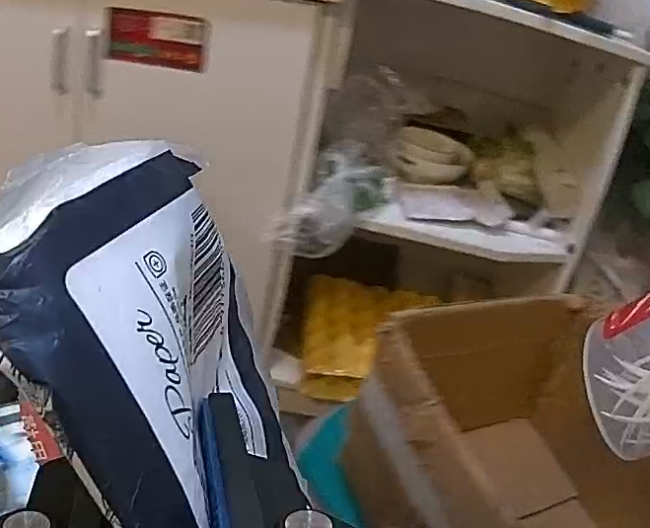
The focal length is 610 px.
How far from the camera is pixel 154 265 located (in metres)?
0.091

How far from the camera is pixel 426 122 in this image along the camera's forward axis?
1142 millimetres

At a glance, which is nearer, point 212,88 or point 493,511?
point 493,511

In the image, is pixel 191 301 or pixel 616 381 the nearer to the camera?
pixel 191 301

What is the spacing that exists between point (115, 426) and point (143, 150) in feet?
0.165

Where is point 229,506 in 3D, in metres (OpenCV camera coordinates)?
(-0.012, 0.033, 0.079)

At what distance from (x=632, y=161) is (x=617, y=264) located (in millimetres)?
260

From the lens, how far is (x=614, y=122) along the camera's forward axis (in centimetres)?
88.7

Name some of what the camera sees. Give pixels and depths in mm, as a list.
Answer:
- navy-and-white plastic pouch [146,371]: 81 mm

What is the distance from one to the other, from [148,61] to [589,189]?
2.400 feet

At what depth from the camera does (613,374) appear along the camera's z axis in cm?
22.0

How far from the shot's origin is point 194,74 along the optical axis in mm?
808

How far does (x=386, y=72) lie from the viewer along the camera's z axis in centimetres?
93.7

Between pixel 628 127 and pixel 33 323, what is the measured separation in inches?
42.54

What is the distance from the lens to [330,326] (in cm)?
114.3

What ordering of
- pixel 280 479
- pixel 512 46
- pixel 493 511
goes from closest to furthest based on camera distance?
pixel 280 479 < pixel 493 511 < pixel 512 46

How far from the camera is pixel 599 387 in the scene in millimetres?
223

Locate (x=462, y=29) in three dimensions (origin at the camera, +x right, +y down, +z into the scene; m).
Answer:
(0.294, -0.456, 1.136)
